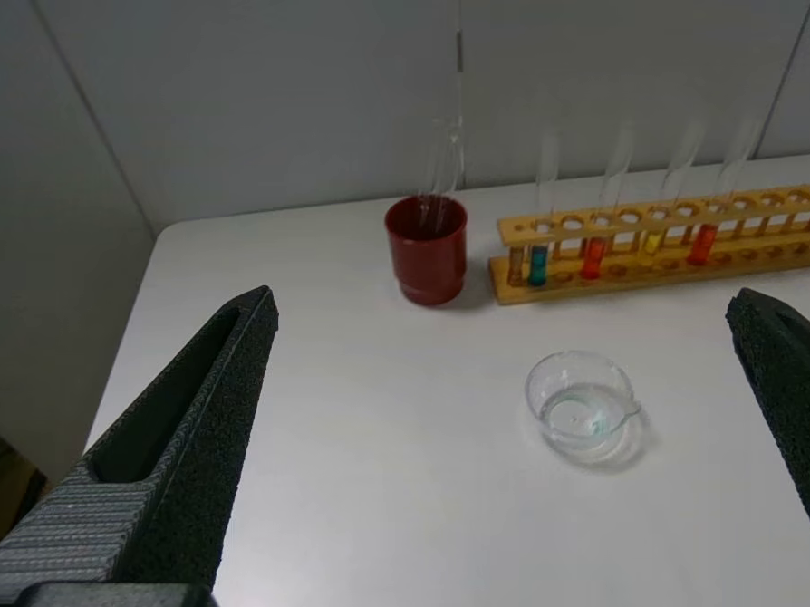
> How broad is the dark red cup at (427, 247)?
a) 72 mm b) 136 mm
a
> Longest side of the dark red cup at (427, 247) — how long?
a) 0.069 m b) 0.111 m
b
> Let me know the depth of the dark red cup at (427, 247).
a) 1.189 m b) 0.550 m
b
